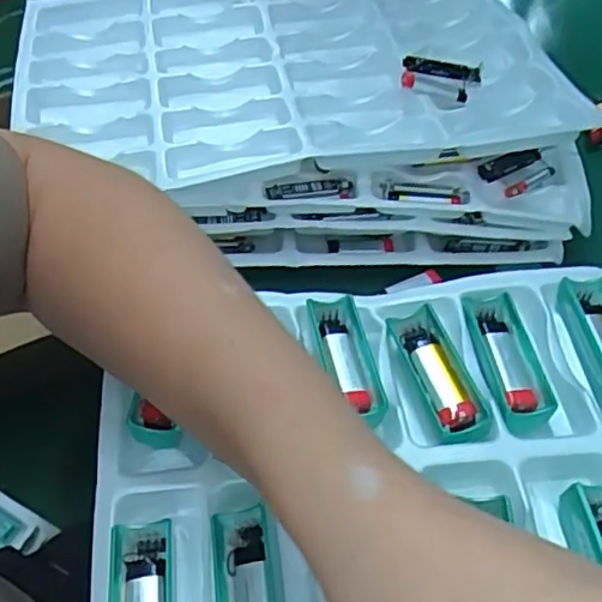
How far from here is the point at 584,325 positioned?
0.40 metres

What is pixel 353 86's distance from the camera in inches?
24.24

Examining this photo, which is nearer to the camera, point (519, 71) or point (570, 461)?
point (570, 461)

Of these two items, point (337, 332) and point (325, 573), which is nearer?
point (325, 573)

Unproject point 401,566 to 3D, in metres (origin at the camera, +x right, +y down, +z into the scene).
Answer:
(0.027, 0.072, 0.189)

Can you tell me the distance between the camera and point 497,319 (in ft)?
1.33

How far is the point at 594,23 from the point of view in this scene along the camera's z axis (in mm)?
1077

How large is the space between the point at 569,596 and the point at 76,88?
0.57 metres

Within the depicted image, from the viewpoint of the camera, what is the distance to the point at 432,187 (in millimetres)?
563

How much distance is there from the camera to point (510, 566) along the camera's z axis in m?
0.19

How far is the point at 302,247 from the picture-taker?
1.872ft

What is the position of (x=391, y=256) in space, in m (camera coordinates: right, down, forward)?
(0.074, -0.037, 0.570)

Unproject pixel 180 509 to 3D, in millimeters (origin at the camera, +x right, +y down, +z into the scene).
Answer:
(-60, 103, 341)

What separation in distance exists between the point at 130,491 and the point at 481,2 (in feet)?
1.89

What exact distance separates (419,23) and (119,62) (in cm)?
29.4

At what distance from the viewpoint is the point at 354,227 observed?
555mm

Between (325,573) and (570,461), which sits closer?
(325,573)

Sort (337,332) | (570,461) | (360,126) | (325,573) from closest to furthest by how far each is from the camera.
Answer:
(325,573) < (570,461) < (337,332) < (360,126)

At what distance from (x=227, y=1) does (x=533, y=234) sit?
37.7 centimetres

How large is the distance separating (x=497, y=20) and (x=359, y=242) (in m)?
0.26

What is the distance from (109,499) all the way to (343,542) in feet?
0.56

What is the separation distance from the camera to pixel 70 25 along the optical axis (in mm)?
663

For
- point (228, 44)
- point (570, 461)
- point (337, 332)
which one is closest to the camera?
point (570, 461)
